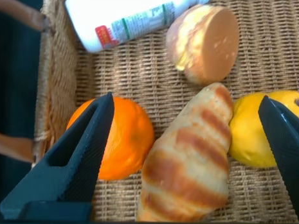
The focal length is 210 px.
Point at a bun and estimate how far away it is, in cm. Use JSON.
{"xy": [204, 42], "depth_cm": 18.6}
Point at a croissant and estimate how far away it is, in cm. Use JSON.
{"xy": [188, 161], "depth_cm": 15.7}
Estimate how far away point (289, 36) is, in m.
0.261
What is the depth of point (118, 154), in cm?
15.3
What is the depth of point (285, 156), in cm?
10.1
